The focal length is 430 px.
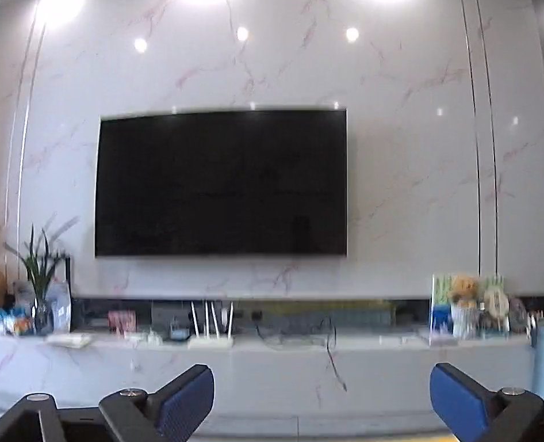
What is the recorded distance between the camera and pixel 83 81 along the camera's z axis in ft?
6.656

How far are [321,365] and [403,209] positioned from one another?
79.0 cm

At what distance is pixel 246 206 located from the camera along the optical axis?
5.998ft

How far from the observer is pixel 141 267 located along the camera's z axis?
6.305ft

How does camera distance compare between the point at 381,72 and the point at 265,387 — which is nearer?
the point at 265,387

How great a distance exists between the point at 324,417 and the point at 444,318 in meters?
0.712

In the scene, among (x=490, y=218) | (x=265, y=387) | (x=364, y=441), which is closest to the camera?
(x=364, y=441)

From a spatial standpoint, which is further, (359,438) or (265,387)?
(265,387)

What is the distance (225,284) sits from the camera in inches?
74.64

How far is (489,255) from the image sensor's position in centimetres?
185.5

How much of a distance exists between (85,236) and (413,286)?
1553 mm

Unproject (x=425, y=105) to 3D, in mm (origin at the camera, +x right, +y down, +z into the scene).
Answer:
(717, -566, 1923)

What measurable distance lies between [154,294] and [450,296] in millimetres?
1350

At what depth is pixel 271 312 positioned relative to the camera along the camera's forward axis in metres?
1.885

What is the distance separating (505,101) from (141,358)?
6.862 feet

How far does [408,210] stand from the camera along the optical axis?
188.7 cm

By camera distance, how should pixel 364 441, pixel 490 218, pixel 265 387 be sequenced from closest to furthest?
pixel 364 441 < pixel 265 387 < pixel 490 218

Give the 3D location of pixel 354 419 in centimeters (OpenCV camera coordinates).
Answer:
(31.4, 77.5, 154.7)

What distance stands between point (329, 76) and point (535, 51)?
1.180 metres

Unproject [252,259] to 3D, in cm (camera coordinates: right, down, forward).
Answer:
(-8.8, 17.0, 190.0)

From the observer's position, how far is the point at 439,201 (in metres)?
1.884

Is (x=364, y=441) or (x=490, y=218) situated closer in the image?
(x=364, y=441)

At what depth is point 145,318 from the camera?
191.9 centimetres
